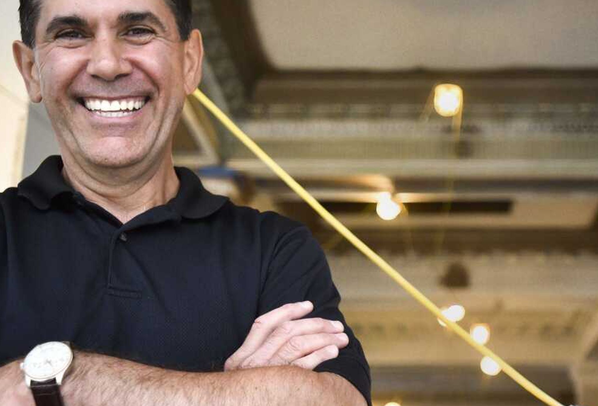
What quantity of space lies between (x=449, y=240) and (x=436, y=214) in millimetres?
867

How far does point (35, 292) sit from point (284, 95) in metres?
6.31

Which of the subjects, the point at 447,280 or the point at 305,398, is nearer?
the point at 305,398

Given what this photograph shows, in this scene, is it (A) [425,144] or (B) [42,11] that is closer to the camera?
(B) [42,11]

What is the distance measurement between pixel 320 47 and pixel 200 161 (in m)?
1.18

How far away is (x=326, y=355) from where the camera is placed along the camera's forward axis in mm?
1165

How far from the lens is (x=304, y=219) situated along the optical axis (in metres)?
9.23

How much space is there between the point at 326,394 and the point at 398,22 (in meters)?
5.67

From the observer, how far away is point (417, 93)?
7326 millimetres

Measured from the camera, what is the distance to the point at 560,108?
7287 millimetres

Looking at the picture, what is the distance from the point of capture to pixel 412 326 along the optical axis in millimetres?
12201

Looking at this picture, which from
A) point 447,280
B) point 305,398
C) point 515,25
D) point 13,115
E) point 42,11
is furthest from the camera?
point 447,280

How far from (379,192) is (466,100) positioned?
3.21 feet

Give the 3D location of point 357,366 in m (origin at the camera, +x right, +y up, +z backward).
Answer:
(0.07, -0.19, -1.18)

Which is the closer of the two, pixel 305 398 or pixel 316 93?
pixel 305 398

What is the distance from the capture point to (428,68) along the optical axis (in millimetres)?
7222

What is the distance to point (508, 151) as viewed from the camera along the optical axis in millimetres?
7376

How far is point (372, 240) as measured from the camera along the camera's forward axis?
10024 mm

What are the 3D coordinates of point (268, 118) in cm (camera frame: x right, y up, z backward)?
(-22, 61, -745)

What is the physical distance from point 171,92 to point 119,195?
0.50 ft

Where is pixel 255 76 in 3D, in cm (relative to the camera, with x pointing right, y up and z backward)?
(-30, 91, -737)

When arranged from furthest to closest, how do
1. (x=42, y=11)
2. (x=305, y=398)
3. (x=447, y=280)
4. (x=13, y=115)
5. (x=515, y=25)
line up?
(x=447, y=280)
(x=515, y=25)
(x=13, y=115)
(x=42, y=11)
(x=305, y=398)

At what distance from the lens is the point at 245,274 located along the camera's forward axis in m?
1.26
